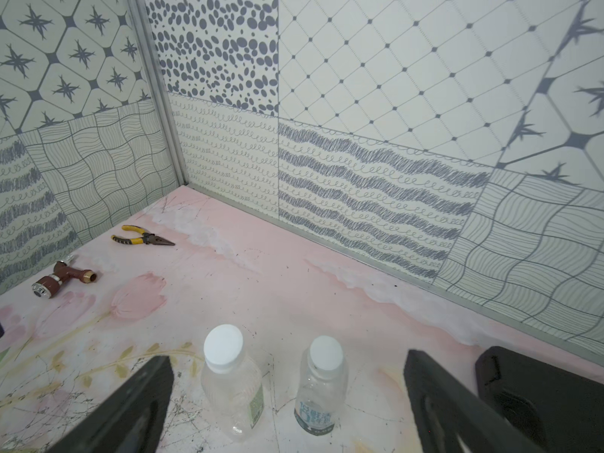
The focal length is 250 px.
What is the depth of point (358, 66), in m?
0.440
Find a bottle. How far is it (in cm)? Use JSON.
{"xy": [323, 369], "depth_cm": 27.4}
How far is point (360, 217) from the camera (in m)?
0.590
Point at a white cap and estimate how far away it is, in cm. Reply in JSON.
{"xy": [222, 343], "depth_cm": 25.2}
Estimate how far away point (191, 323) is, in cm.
48.7
